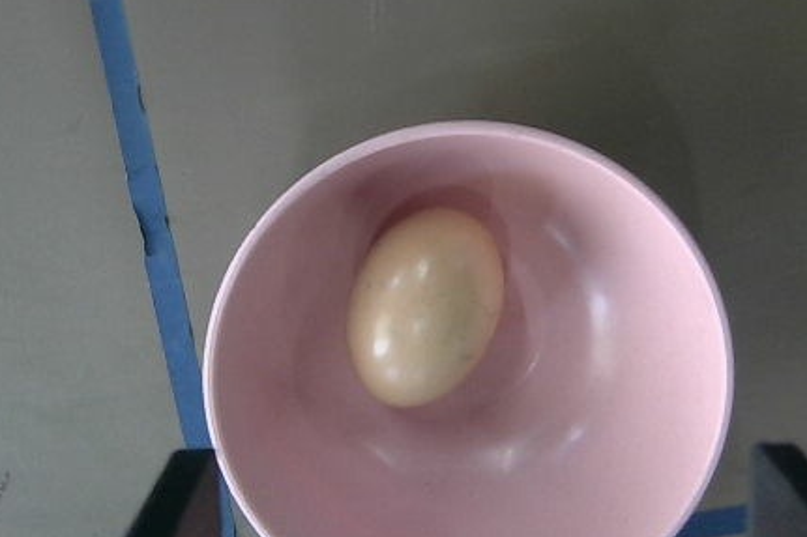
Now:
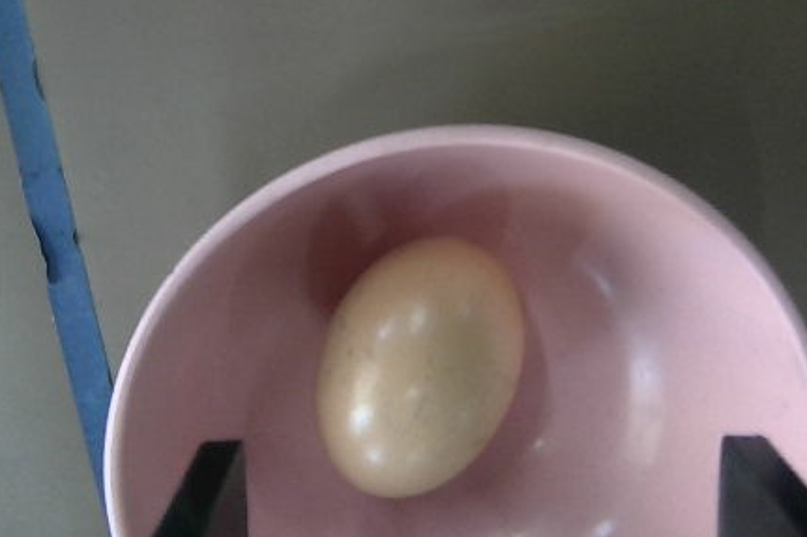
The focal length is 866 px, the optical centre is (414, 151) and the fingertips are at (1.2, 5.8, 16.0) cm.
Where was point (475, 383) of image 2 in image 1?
[466, 318]
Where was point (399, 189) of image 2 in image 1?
[411, 172]
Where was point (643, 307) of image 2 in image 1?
[598, 264]
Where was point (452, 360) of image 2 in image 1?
[448, 301]
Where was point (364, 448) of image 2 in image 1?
[382, 370]
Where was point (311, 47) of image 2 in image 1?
[346, 71]
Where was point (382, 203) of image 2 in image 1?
[398, 182]
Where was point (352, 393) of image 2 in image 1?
[374, 329]
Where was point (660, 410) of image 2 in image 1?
[612, 344]
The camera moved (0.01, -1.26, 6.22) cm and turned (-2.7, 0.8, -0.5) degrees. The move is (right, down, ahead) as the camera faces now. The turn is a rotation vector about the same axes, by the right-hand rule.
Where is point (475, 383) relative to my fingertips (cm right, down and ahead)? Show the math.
Match in image 1: (466, 318)
Lens distortion: small
Without the rotation = (466, 318) rotated by (2.7, -0.8, 0.5) degrees = (452, 276)
Parallax in y = 276 - 383 = -107 px
Pixels from centre = 276 - 151 = 125 px
Depth = (focal length * move down - pixels from centre * move ahead) / parallax = (866 * (-1.26) - 125 * 6.22) / (-107) = (-1091.16 - 777.5) / (-107) = -1868.66 / (-107) = 17.5 cm
Right of the camera = (x - centre x) * depth / focal length = (475 - 414) * 17.5 / 866 = 1.2 cm
Down from the camera = (y - centre y) * depth / focal length = (383 - 151) * 17.5 / 866 = 4.7 cm
From the fingertips = (right, down, depth) - fingertips = (1.2, 4.7, 17.5) - (1.2, 5.8, 16.0) = (0.0, -1.1, 1.5) cm
Between the fingers? no
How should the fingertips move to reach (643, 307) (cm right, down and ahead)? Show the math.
Match in image 1: (598, 264)
Lens distortion: small
Without the rotation = (598, 264) rotated by (2.7, -0.8, 0.5) degrees = (584, 224)
Parallax in y = 224 - 307 = -83 px
Pixels from centre = 224 - 151 = 73 px
Depth = (focal length * move down - pixels from centre * move ahead) / parallax = (866 * (-1.26) - 73 * 6.22) / (-83) = (-1091.16 - 454.06) / (-83) = -1545.22 / (-83) = 18.6 cm
Right of the camera = (x - centre x) * depth / focal length = (643 - 414) * 18.6 / 866 = 4.9 cm
Down from the camera = (y - centre y) * depth / focal length = (307 - 151) * 18.6 / 866 = 3.4 cm
From the fingertips = (right, down, depth) - fingertips = (4.9, 3.4, 18.6) - (1.2, 5.8, 16.0) = (3.7, -2.4, 2.6) cm
Between the fingers? no
